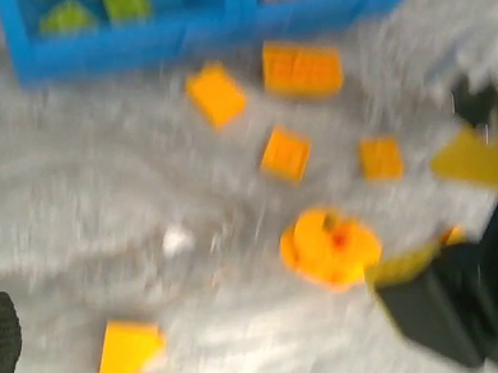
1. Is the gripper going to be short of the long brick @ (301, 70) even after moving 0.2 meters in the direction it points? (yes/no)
Yes.
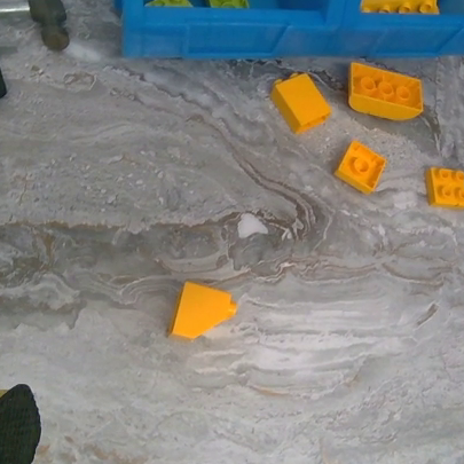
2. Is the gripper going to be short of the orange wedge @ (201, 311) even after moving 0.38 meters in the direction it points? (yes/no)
No.
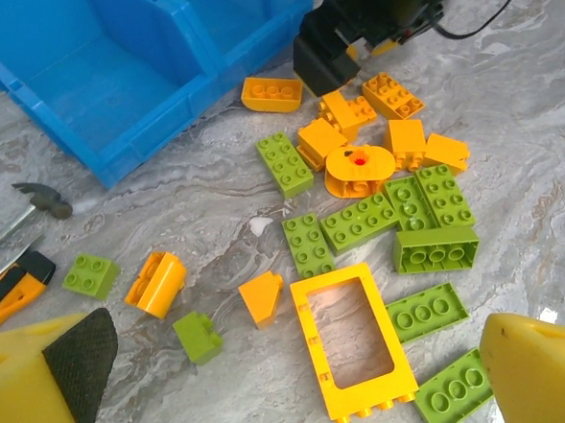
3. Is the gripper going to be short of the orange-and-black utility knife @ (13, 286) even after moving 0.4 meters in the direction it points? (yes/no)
No.
